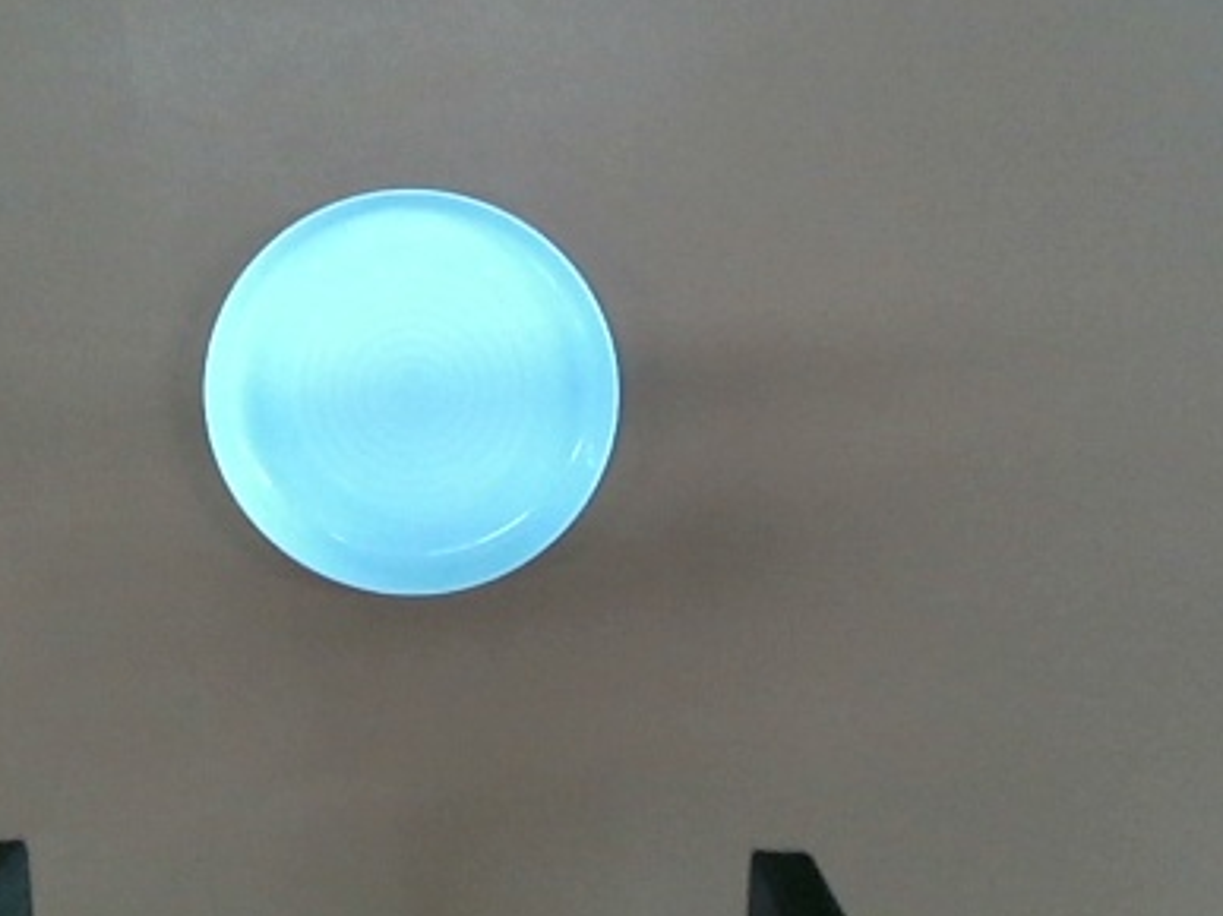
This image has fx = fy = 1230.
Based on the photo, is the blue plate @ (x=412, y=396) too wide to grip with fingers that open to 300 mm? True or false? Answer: false
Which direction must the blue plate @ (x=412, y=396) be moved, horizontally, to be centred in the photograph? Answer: right
